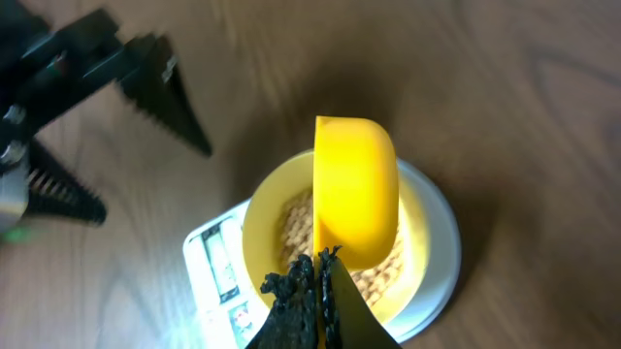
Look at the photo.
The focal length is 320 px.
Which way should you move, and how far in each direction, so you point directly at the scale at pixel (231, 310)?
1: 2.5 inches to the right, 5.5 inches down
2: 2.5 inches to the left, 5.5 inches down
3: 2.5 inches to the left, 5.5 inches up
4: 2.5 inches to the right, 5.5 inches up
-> 2: 2.5 inches to the left, 5.5 inches down
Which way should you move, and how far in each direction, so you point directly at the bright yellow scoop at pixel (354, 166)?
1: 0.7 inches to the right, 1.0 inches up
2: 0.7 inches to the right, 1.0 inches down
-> 1: 0.7 inches to the right, 1.0 inches up
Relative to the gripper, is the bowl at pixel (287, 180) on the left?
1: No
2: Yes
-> 2: Yes
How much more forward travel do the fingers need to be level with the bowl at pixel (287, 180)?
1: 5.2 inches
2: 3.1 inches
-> 1: 5.2 inches
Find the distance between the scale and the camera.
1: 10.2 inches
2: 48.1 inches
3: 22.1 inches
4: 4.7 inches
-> 1: 10.2 inches
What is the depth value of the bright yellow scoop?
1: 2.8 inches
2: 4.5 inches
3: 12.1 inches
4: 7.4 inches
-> 2: 4.5 inches
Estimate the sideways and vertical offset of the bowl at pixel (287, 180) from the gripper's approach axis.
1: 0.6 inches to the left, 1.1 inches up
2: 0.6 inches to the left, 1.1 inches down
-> 2: 0.6 inches to the left, 1.1 inches down
